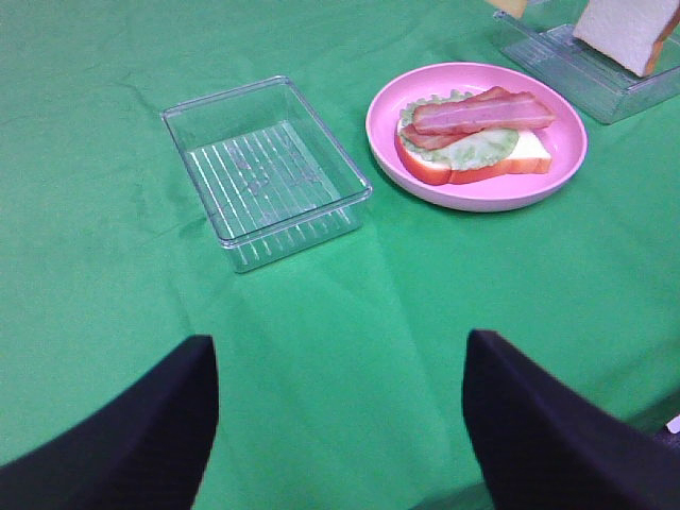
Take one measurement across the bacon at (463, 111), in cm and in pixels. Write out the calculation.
Physical size ≈ 13.1 cm
Edges: (414, 115), (545, 106)
Apparent size = √((545 − 414)² + (115 − 106)²) = 131 px
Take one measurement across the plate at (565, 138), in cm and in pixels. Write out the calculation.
Physical size ≈ 20.7 cm
Edges: (367, 119), (585, 155)
Apparent size = √((585 − 367)² + (155 − 119)²) = 221 px
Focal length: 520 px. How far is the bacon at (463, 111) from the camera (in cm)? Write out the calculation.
Distance from the camera = focal length × physical size / apparent size = 520 × 13.1 / 131 = 52.0 cm
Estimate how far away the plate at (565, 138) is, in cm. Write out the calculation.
Distance from the camera = focal length × physical size / apparent size = 520 × 20.7 / 221 = 48.7 cm
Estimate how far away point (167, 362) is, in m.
0.10
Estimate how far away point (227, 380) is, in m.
0.38
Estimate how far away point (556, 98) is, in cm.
54.2
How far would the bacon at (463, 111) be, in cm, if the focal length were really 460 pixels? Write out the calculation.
Distance from the camera = focal length × physical size / apparent size = 460 × 13.1 / 131 = 46.0 cm
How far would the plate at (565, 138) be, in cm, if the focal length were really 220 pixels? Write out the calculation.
Distance from the camera = focal length × physical size / apparent size = 220 × 20.7 / 221 = 20.6 cm
